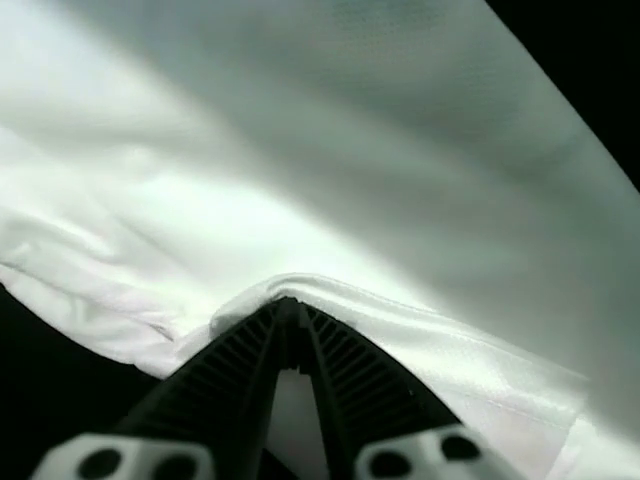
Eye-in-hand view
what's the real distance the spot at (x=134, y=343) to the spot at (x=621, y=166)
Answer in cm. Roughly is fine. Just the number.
15
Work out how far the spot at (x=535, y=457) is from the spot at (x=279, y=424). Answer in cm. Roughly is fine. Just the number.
9
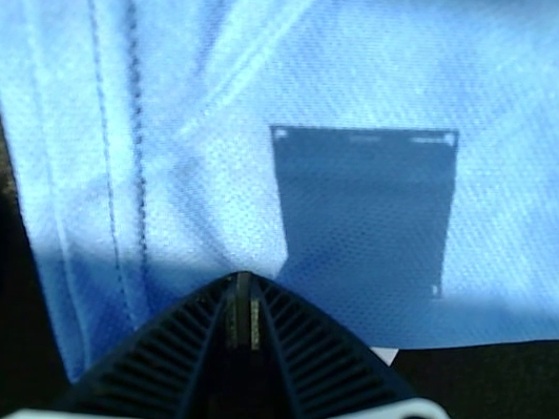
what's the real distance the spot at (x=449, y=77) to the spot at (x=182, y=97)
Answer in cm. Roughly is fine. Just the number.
7
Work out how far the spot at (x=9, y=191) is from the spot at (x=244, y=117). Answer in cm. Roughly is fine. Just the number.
6
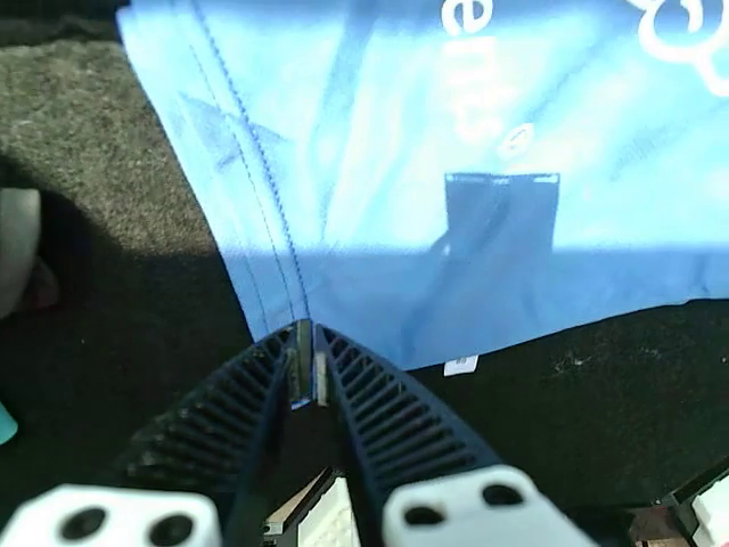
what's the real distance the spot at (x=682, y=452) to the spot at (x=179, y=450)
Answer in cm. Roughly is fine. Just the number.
25
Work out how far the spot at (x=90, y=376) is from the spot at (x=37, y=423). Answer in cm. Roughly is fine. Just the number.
4
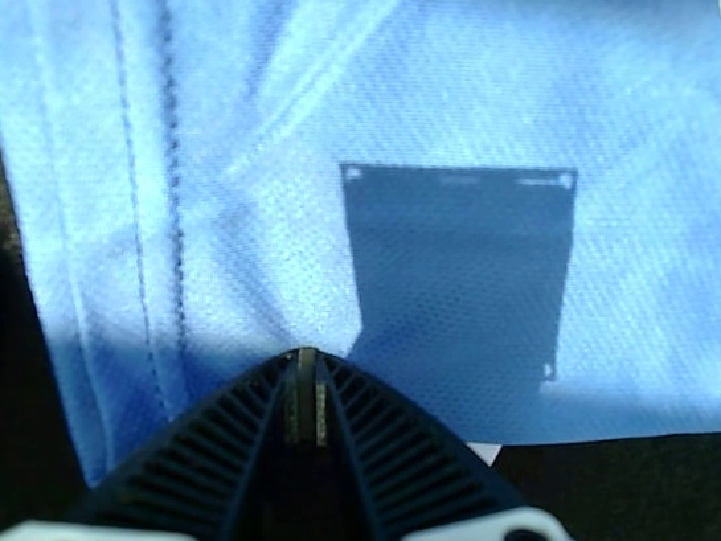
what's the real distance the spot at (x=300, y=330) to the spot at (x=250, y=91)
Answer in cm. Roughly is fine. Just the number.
5
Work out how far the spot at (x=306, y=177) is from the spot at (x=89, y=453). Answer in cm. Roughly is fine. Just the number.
8
